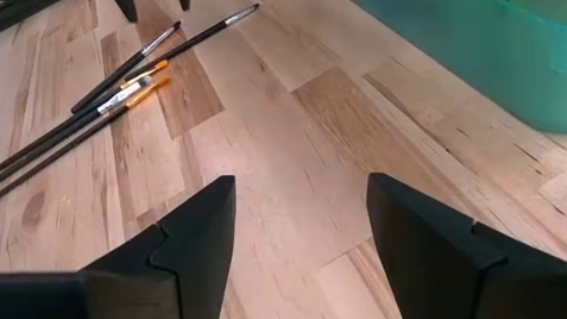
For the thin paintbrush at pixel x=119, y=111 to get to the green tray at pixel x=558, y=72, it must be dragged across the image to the right.
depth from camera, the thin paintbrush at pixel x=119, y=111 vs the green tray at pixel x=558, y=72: farther
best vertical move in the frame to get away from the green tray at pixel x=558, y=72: down
